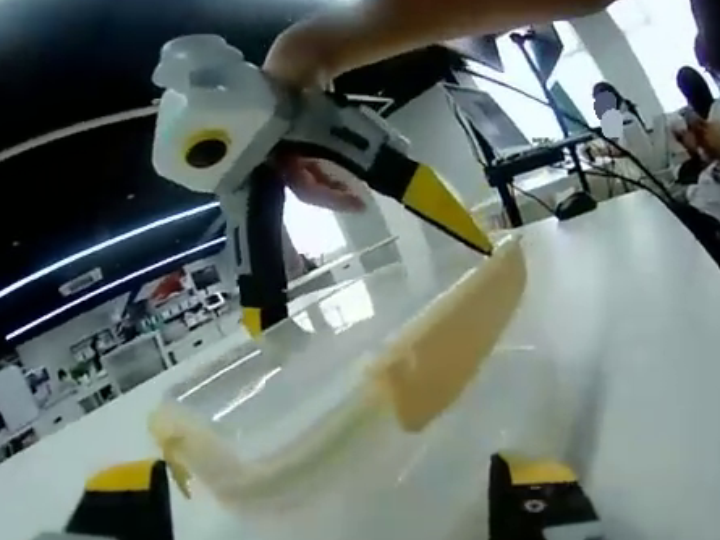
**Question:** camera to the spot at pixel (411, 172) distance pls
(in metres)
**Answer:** Roughly 0.158 metres

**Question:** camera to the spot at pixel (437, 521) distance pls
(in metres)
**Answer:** Roughly 0.106 metres

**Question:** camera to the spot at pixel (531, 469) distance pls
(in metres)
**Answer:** Roughly 0.082 metres

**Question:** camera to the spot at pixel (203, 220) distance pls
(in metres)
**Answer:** Roughly 5.423 metres

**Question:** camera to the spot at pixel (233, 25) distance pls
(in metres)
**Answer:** Roughly 1.998 metres

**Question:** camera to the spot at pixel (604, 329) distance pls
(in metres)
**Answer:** Roughly 0.182 metres

